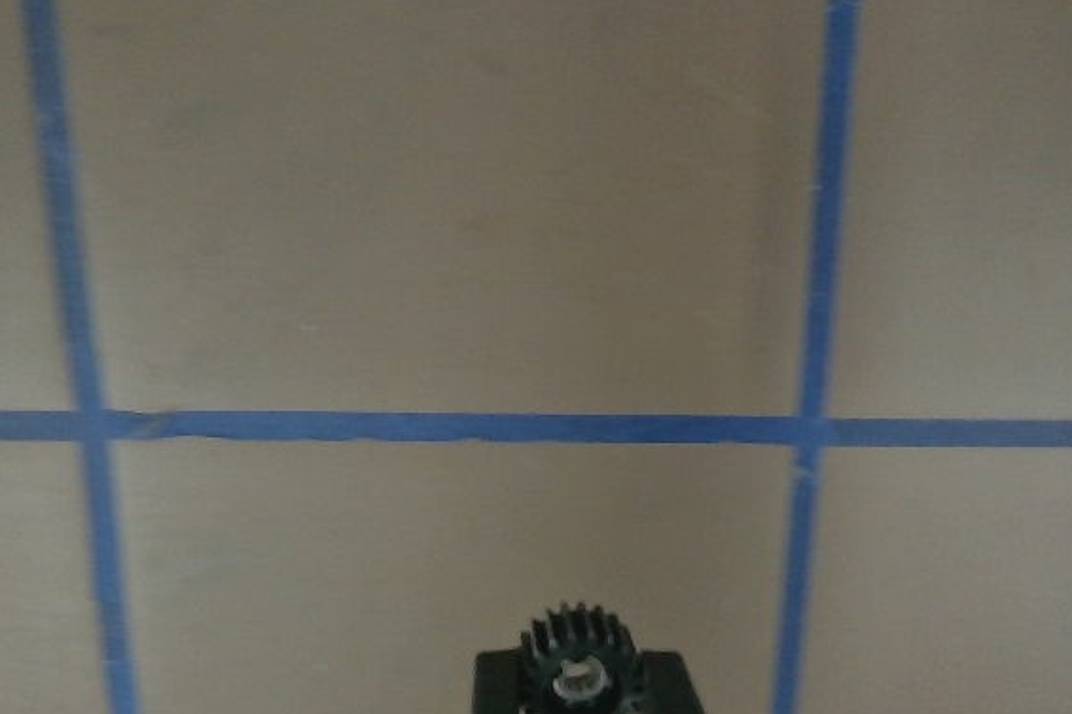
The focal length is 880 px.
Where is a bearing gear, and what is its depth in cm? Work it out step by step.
Location: (582, 678)
Edges: (523, 675), (641, 669)
Span in pixels = sqrt((641 - 523)**2 + (675 - 669)**2) = 118 px
Actual span ~ 2.0 cm
Depth = focal length * actual span / span in pixels = 880 * 2.0 / 118 = 14.9 cm
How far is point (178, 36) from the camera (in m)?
0.257
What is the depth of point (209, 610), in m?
0.302
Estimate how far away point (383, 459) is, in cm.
29.3
